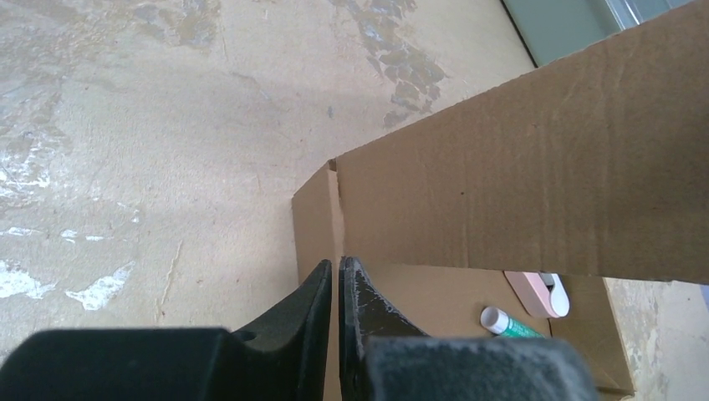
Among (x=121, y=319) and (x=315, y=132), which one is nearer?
(x=121, y=319)

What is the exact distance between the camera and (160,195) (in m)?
0.208

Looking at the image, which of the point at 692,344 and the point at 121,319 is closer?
the point at 121,319

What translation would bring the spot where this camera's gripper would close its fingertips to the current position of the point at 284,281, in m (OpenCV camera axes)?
(-0.041, 0.026, 0.083)

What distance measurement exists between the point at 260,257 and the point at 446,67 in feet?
0.936

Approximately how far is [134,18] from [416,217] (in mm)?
223

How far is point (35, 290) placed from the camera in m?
0.169

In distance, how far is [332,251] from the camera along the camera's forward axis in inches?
7.50

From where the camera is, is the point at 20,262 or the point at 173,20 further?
the point at 173,20

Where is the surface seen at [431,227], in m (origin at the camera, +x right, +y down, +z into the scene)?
(0.029, 0.010, 0.146)

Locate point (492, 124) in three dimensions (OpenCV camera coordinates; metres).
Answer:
(0.047, -0.028, 0.127)

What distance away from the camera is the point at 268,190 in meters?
0.243

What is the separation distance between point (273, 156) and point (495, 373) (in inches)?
9.32

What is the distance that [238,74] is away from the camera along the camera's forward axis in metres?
0.255

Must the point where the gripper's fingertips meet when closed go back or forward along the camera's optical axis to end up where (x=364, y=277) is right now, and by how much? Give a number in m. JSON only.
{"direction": "back", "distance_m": 0.023}

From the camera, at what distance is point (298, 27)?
29.6 centimetres

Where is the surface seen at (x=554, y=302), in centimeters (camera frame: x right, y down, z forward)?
(17.7, 9.0, 32.4)

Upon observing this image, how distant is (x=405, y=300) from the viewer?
27.1 cm

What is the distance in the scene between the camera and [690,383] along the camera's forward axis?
0.469m

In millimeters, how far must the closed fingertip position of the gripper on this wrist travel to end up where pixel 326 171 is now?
68

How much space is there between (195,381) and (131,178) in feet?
0.682

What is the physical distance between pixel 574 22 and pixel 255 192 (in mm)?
426

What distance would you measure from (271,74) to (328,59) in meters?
0.057

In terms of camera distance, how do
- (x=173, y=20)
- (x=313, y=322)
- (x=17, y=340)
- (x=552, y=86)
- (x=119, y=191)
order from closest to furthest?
(x=313, y=322) → (x=552, y=86) → (x=17, y=340) → (x=119, y=191) → (x=173, y=20)

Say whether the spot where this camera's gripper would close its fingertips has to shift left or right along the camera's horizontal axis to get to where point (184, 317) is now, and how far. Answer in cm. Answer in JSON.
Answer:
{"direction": "left", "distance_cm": 8.9}

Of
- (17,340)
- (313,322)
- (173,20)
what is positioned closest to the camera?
(313,322)

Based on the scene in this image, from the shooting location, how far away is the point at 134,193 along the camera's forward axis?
20.2cm
